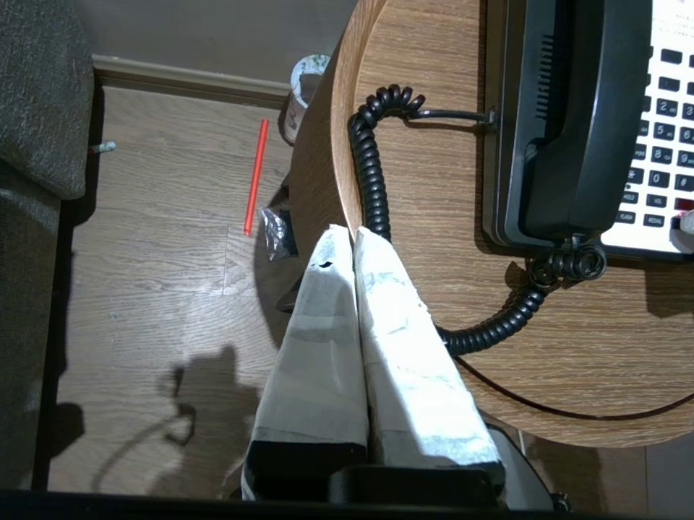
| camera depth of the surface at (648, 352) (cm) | 36.0 |
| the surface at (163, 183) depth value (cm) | 84.4 |
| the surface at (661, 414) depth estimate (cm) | 34.8 |
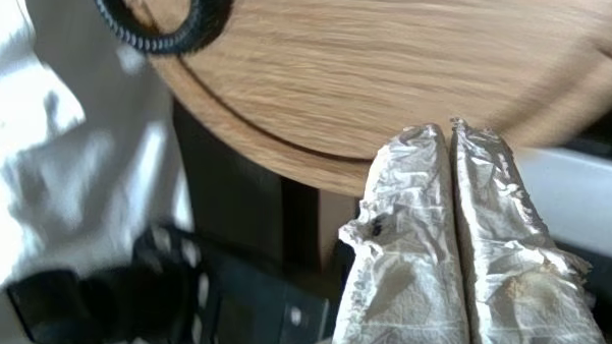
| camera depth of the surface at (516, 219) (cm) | 9.5 |
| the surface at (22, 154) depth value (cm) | 76.8 |
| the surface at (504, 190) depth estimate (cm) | 10.2 |
